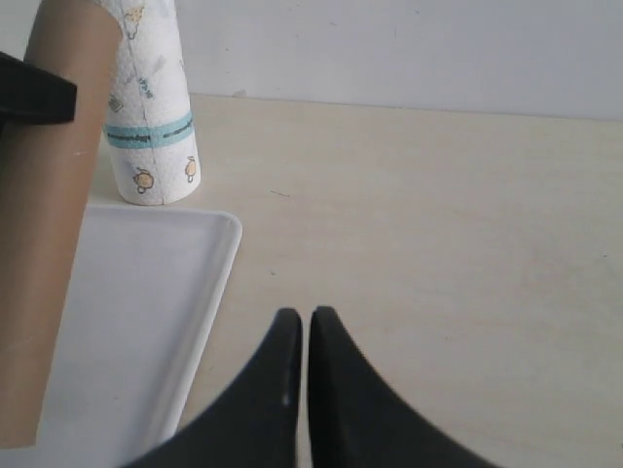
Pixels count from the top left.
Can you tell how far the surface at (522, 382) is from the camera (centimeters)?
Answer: It's about 30.6 cm away.
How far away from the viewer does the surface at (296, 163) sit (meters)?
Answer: Looks like 0.537 m.
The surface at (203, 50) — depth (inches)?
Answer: I'd say 26.3 in.
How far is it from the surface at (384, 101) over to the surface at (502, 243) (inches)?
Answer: They're about 12.2 in apart.
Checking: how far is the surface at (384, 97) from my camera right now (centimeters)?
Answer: Maybe 65.8 cm.
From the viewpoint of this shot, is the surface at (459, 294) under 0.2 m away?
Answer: no
